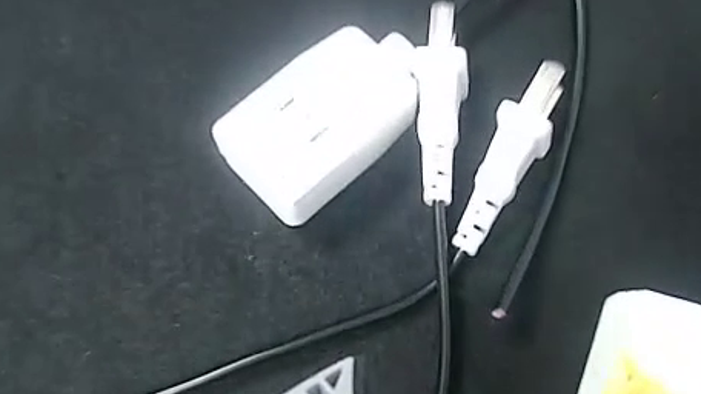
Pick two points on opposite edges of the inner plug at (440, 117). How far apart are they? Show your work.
True span ≈ 5.3 cm
Edges: (440, 2), (440, 202)
Span in the image = 202 - 2 = 200 px
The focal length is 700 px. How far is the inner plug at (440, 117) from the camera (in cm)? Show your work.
Depth = focal length · true span / span in the image = 700 · 5.3 / 200 = 18.6 cm
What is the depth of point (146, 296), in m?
0.18
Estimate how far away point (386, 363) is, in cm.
17.9
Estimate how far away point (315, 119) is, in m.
0.18
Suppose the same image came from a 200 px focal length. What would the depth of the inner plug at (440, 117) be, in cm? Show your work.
Depth = focal length · true span / span in the image = 200 · 5.3 / 200 = 5.3 cm
